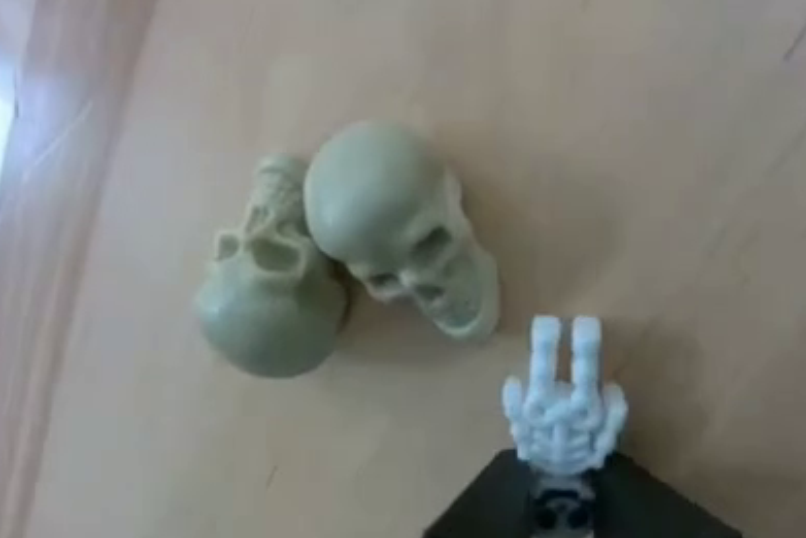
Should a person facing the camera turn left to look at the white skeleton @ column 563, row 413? yes
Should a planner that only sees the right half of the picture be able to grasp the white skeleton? yes
